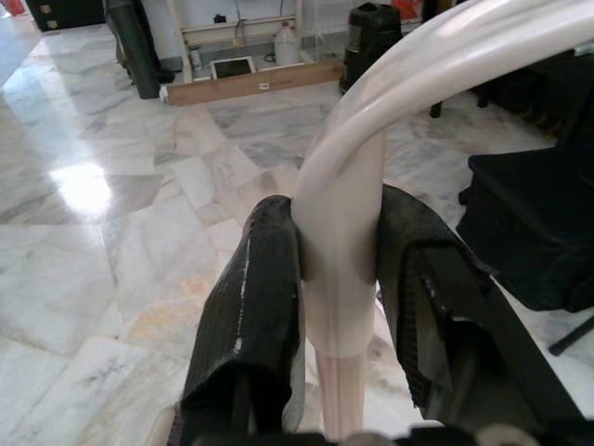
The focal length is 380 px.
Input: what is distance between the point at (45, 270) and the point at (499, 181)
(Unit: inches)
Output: 50.1 inches
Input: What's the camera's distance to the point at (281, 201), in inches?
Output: 3.5 inches
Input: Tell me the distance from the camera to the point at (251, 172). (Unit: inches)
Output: 56.3 inches
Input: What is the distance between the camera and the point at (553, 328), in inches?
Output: 34.4 inches
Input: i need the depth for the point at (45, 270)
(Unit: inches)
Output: 43.5 inches
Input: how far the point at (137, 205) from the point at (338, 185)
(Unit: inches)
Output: 53.9 inches
